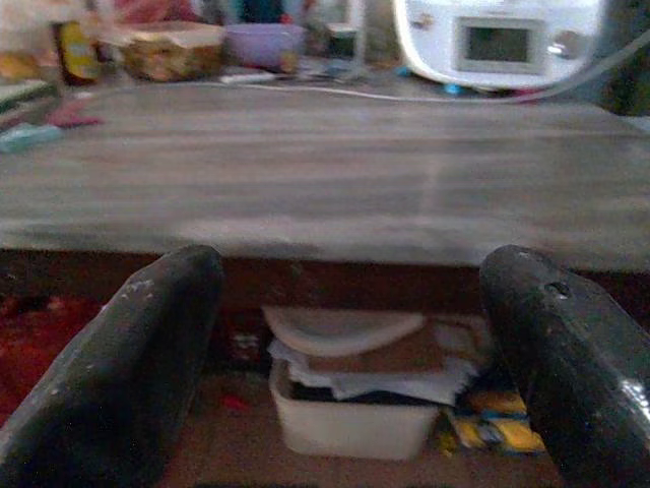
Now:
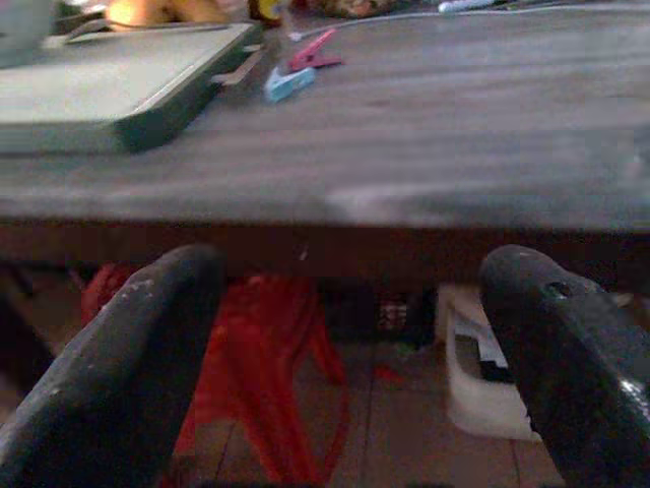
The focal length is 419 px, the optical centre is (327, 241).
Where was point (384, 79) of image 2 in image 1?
[115, 138]
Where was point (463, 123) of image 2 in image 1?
[131, 176]
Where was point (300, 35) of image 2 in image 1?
[87, 94]
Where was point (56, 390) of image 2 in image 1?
on the gripper
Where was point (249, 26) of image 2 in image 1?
[40, 84]
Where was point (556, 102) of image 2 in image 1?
[213, 162]
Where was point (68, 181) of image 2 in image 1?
out of view
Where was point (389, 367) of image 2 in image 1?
[238, 395]
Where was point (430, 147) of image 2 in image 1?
[85, 193]
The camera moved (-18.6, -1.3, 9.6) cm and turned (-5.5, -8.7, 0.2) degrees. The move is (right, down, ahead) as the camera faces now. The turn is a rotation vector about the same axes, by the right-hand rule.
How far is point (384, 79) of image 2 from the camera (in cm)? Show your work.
In image 1: (115, 138)
Lens distortion: small
With the camera's turn undone = (115, 138) rotated by (5.5, 8.7, -0.2) degrees = (185, 103)
Shift in x = 185 - 384 = -199 px
Pixels from centre = 185 - 327 = -142 px
Depth = (focal length * move right - pixels from centre * move ahead) / shift = (419 * (-18.6) - (-142) * 9.6) / (-199) = (-7793.4 - (-1363.2)) / (-199) = -6430.2 / (-199) = 32.3 cm
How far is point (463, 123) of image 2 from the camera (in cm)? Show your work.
In image 1: (131, 176)
Lens distortion: small
With the camera's turn undone = (131, 176) rotated by (5.5, 8.7, -0.2) degrees = (201, 139)
Shift in x = 201 - 463 = -262 px
Pixels from centre = 201 - 327 = -126 px
Depth = (focal length * move right - pixels from centre * move ahead) / shift = (419 * (-18.6) - (-126) * 9.6) / (-262) = (-7793.4 - (-1209.6)) / (-262) = -6583.8 / (-262) = 25.1 cm
